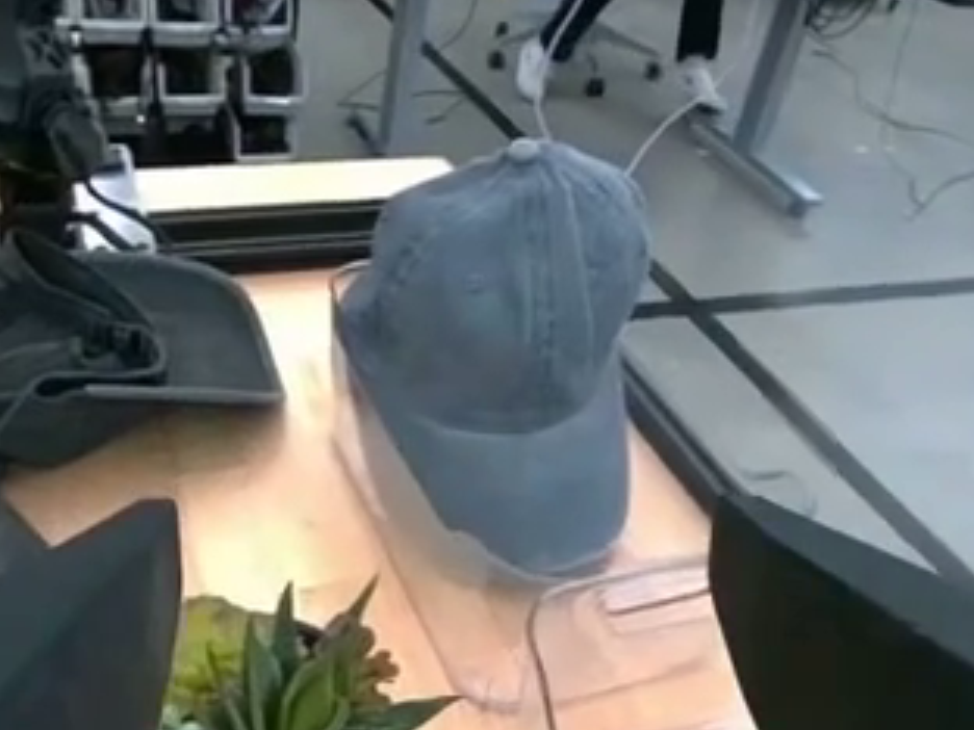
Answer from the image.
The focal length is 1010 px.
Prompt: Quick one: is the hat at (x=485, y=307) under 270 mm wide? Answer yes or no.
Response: Yes

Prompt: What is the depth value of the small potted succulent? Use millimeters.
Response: Depth: 356 mm.

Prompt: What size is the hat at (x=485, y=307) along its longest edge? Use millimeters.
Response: close to 203 mm

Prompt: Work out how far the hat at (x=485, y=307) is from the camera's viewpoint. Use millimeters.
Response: Estimated at 470 mm.

